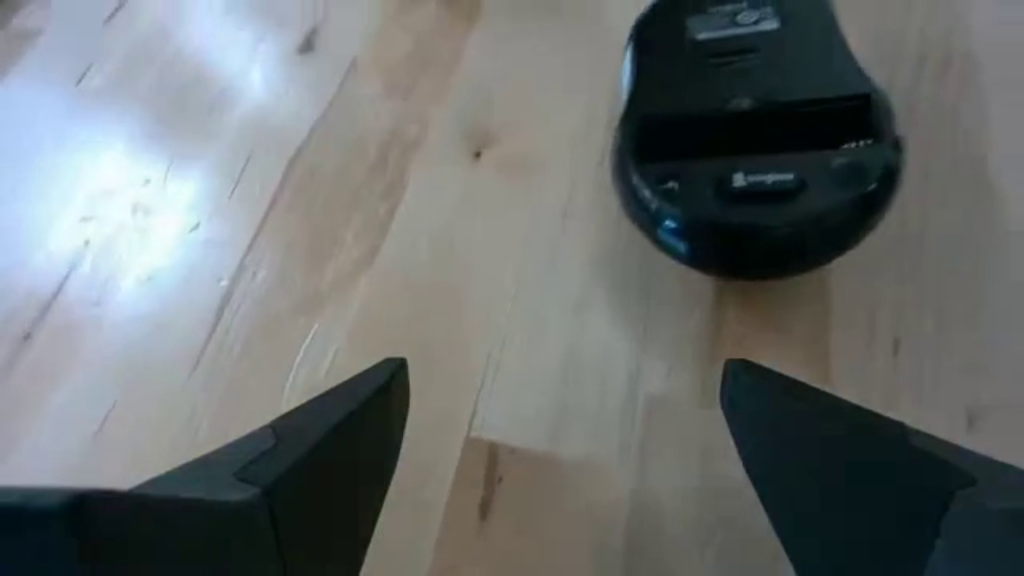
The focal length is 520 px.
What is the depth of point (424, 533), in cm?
12.6
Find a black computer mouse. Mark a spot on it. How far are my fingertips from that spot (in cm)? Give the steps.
Where the fingertips would meet: pixel (563, 383), depth ≈ 11.0 cm
Black computer mouse: pixel (759, 146), depth ≈ 12.4 cm
Forward = object depth − fingertip depth = 12.4 − 11.0 = 1.4 cm
Right of the fingertips ≈ 4.8 cm
Down from the fingertips ≈ -5.4 cm
Distance = √(forward² + right² + down²) = √(1.4² + 4.8² + (-5.4)²) = 7.4 cm
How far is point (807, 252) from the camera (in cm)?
11.3
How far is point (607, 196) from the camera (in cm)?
16.2
